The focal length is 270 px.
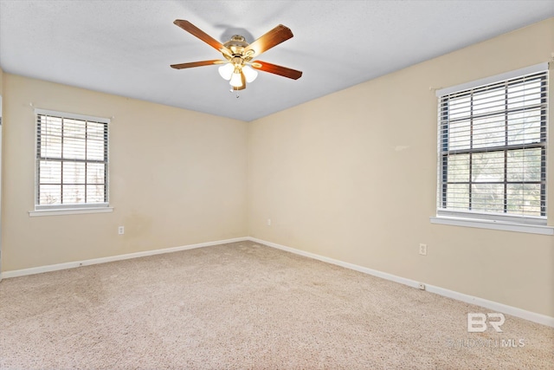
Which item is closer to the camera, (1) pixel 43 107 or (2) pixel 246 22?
(2) pixel 246 22

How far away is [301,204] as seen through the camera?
441cm

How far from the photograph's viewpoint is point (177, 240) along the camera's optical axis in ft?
15.1

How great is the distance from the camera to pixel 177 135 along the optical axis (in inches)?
181

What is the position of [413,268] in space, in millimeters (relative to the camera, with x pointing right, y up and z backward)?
(1522, -928, -2990)

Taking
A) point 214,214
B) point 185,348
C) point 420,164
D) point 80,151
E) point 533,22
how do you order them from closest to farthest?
point 185,348, point 533,22, point 420,164, point 80,151, point 214,214

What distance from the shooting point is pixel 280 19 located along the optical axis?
2176 mm

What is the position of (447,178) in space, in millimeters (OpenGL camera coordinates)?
(1783, 64, -2807)

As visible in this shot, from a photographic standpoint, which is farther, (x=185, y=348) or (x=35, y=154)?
(x=35, y=154)

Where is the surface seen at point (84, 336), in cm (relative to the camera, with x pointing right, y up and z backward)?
(-142, -112, -197)

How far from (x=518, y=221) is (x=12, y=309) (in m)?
4.55

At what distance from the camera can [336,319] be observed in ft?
7.41

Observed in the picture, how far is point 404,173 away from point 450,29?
1.43 m

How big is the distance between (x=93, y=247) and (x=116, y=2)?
323 cm

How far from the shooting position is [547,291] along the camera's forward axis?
2.16 m

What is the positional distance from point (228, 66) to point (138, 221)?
3.01 m

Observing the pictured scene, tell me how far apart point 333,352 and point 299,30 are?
253cm

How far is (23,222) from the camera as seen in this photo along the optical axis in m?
3.34

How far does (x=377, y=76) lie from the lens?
3.31 m

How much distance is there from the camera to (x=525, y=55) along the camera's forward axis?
7.52 ft

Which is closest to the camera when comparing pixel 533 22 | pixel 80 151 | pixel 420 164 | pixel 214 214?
pixel 533 22

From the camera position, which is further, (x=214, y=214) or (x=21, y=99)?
(x=214, y=214)

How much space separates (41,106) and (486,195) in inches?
205
